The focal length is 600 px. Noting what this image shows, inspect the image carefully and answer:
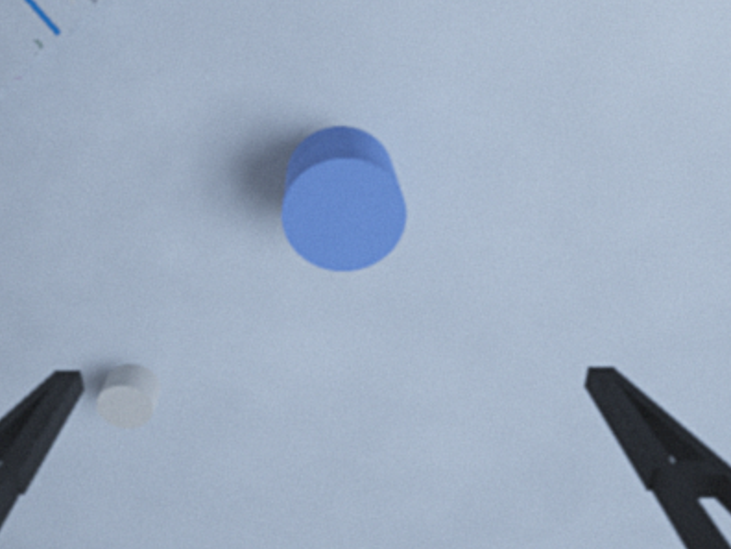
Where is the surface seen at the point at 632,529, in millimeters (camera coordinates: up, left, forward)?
(-128, -134, 328)

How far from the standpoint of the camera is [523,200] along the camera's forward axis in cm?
22.8

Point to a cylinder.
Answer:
(342, 200)

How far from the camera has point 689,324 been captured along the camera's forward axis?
26.3 cm

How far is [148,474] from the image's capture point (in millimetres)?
287

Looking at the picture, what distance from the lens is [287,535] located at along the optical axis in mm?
314

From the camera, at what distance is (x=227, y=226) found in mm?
224

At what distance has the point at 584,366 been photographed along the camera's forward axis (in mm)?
271

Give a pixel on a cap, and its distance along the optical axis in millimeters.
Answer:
[128,396], 244 millimeters

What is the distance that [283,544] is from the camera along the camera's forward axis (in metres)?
0.32

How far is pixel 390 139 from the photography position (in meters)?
0.21
